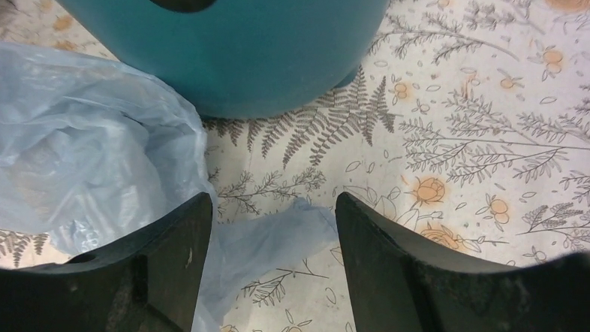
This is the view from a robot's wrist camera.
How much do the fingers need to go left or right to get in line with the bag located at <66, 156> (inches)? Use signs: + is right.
-4.5
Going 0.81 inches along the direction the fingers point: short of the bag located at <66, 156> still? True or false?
true
